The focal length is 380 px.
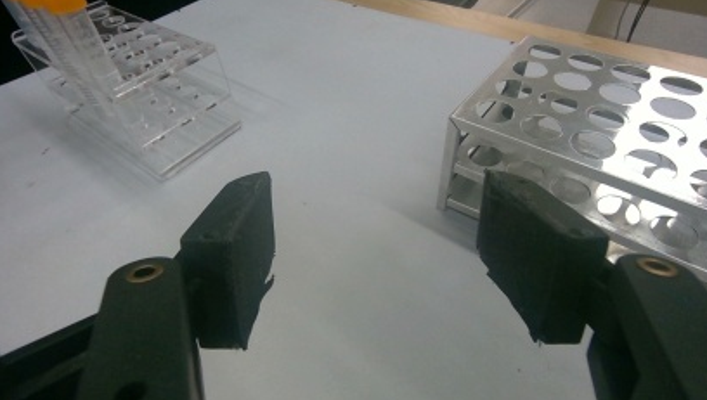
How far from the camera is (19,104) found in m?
0.356

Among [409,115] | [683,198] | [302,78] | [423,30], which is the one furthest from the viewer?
[423,30]

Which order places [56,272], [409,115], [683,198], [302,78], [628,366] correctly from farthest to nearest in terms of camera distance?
[302,78] > [409,115] > [56,272] > [683,198] > [628,366]

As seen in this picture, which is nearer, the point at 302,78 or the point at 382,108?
the point at 382,108

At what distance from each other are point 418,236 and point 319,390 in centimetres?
10.4

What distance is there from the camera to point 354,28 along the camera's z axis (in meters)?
0.426

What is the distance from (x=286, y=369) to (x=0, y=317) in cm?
17.1

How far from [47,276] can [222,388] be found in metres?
0.141

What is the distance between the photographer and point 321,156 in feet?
0.934

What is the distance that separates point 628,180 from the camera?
15.5 cm

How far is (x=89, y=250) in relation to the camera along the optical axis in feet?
0.779

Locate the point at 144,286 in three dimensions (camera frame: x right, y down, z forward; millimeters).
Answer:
(-37, 15, 66)

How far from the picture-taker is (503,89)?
22.0 centimetres

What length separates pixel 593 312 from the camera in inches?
2.96

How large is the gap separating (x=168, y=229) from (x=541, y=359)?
229 millimetres

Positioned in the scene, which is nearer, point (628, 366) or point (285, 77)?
point (628, 366)

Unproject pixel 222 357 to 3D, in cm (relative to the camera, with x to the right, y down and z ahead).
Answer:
(-6.6, 8.0, 18.7)

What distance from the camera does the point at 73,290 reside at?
8.61 inches

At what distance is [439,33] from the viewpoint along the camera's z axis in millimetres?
406

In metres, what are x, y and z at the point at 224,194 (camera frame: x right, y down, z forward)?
(-0.031, -0.001, 0.091)

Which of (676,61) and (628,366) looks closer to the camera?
(628,366)

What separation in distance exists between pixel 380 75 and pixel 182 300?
1.075 feet

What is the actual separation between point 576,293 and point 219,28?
1.569ft
